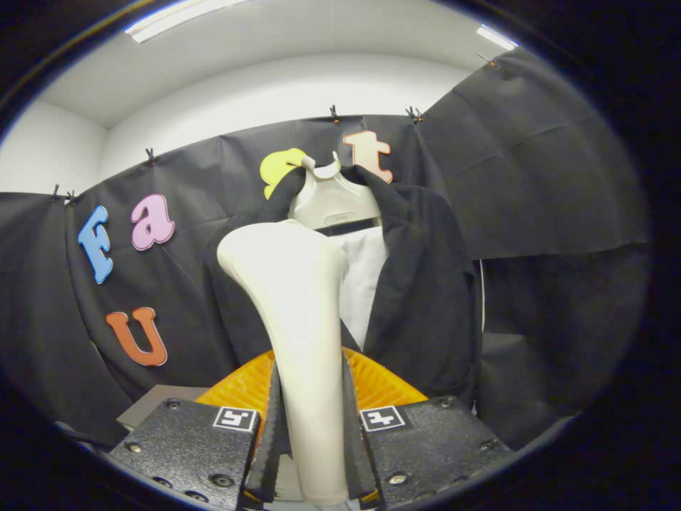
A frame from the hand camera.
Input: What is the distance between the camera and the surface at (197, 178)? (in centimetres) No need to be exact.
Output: 67 centimetres.
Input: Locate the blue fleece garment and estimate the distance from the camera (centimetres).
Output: I can't find the blue fleece garment in this picture.
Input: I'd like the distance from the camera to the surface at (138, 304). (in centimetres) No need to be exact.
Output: 60 centimetres.
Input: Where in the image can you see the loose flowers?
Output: I can't spot any loose flowers.
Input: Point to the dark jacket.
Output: (421, 298)
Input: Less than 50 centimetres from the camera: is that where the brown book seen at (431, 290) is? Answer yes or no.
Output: The camera can't see the brown book from here.
